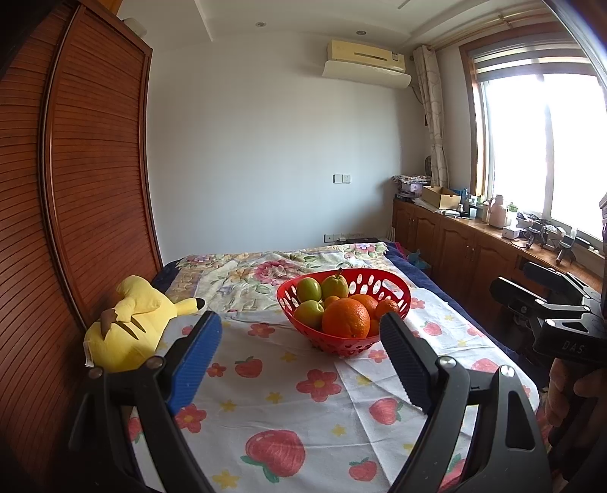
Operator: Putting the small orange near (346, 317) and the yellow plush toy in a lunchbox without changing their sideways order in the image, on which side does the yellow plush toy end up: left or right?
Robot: Left
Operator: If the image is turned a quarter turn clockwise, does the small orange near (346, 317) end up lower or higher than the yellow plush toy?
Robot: Lower
